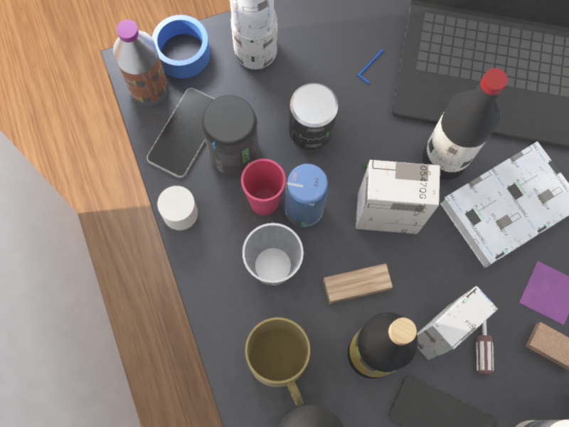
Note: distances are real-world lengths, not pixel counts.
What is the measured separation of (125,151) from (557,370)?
1.33 meters

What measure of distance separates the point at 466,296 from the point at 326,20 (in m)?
0.57

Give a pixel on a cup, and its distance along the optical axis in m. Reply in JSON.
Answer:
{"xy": [272, 253], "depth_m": 1.214}

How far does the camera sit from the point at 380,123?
1281mm

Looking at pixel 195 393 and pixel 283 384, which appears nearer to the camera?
pixel 283 384

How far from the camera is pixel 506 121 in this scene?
1.27 m

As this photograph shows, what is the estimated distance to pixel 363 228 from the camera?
4.022 feet

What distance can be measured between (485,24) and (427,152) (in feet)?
0.91

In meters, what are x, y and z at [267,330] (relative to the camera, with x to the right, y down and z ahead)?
(-0.027, 0.182, 1.177)

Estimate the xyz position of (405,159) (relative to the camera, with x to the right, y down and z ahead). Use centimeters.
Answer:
(20.1, -8.9, 126.4)

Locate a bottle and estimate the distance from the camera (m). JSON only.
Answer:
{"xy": [465, 126], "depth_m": 1.063}

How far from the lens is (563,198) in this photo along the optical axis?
1.21 m

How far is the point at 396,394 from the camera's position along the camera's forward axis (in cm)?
116.1

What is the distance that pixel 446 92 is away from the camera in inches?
50.57

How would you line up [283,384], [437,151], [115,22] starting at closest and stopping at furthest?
[283,384]
[437,151]
[115,22]

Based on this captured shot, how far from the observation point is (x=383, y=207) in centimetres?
110.1

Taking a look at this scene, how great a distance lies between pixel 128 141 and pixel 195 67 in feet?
2.88

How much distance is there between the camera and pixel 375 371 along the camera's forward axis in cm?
104.0

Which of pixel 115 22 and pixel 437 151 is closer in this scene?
pixel 437 151
